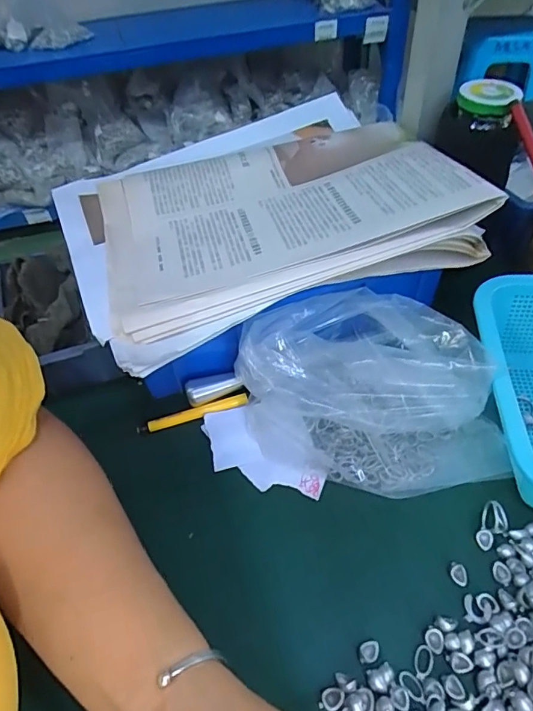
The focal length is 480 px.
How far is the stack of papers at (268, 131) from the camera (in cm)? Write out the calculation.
Edges: (114, 359), (480, 233)
Real size ≈ 31.8 cm
Size in the image = √((480 - 114)² + (359 - 233)²) = 387 px
Distance from the camera = focal length × real size / size in the image = 480 × 31.8 / 387 = 39.4 cm
